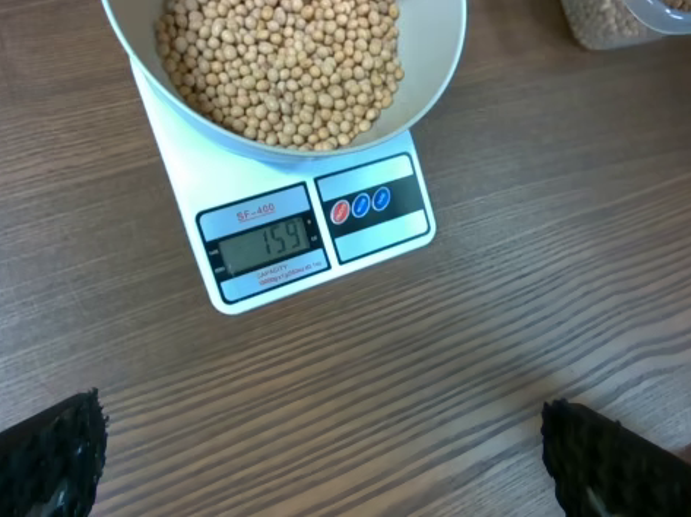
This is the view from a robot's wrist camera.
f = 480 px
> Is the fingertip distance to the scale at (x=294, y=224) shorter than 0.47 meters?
Yep.
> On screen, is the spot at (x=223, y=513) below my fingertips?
Yep.
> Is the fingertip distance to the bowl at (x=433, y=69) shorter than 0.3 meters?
Yep.
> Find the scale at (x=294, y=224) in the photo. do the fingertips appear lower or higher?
Lower.
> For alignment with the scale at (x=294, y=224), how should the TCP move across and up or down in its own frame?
0.025 meters left, then 0.037 meters down.
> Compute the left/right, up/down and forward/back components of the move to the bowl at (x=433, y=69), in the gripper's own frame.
0.049 meters right, then 0.051 meters up, then 0.187 meters forward.
